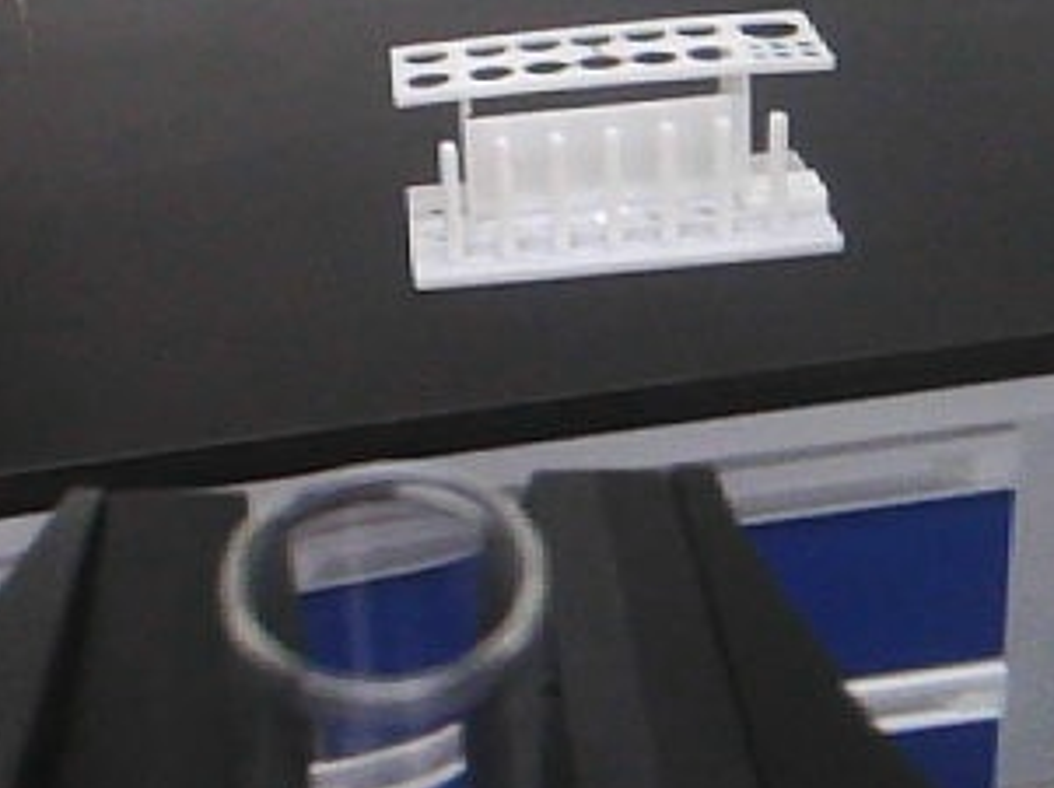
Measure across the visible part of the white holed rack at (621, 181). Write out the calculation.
Real span ≈ 12.7 cm
Edges: (607, 25), (630, 266)
Span in the image = √((630 - 607)² + (266 - 25)²) = 242 px
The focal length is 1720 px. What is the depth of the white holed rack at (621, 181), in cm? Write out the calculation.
Distance = focal length × real span / span in the image = 1720 × 12.7 / 242 = 90.3 cm
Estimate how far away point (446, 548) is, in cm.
10.7
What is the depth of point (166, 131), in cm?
107.0
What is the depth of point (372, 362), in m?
0.804
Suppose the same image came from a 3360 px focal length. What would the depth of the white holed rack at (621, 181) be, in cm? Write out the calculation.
Distance = focal length × real span / span in the image = 3360 × 12.7 / 242 = 176.3 cm
